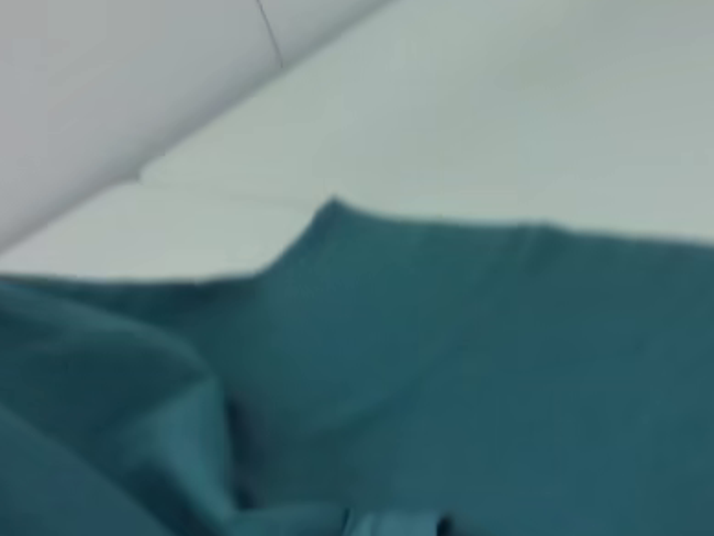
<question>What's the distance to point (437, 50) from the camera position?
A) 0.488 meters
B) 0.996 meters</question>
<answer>B</answer>
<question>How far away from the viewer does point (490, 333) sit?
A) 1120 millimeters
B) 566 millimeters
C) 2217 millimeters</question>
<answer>B</answer>
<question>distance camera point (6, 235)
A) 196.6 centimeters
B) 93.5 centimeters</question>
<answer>B</answer>
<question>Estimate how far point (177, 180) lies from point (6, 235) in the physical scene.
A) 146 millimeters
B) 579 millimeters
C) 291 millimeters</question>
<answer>A</answer>
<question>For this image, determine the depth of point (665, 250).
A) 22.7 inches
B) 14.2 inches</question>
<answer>A</answer>
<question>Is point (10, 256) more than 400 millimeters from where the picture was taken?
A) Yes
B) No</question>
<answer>A</answer>
